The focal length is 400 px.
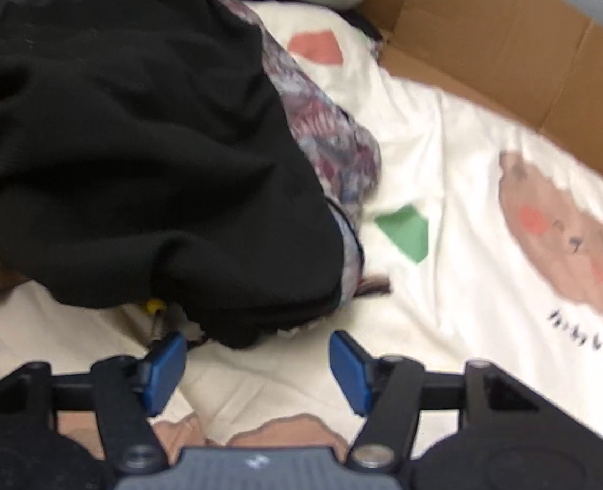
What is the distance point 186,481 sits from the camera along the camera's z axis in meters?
0.051

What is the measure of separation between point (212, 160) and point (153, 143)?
0.116 ft

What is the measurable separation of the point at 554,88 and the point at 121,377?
670 millimetres

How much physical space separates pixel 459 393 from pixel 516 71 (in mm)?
615

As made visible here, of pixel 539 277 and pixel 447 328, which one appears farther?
pixel 539 277

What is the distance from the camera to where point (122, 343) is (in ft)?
0.627

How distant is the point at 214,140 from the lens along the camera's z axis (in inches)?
8.76

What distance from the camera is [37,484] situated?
0.132ft

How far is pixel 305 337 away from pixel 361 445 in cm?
16.9

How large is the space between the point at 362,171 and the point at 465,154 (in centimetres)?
15.9

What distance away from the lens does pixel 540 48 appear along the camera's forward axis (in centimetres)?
46.9

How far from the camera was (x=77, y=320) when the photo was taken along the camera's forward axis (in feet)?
0.632

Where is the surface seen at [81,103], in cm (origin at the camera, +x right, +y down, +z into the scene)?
(-10.4, -6.9, 15.9)

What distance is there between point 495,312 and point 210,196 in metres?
0.224

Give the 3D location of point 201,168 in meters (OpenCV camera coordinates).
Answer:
(-0.052, -0.040, 0.198)

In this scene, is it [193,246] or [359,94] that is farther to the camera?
[359,94]

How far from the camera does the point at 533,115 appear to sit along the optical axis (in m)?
0.539

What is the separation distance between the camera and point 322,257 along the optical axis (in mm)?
218

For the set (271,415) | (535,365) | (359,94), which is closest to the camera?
(271,415)

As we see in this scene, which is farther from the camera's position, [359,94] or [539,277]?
[359,94]

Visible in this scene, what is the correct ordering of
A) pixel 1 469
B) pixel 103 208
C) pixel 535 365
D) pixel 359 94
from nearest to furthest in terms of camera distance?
pixel 1 469 < pixel 103 208 < pixel 535 365 < pixel 359 94

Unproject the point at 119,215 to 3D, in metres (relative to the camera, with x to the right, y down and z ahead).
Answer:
(-0.084, -0.014, 0.167)

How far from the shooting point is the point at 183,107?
21.6 centimetres
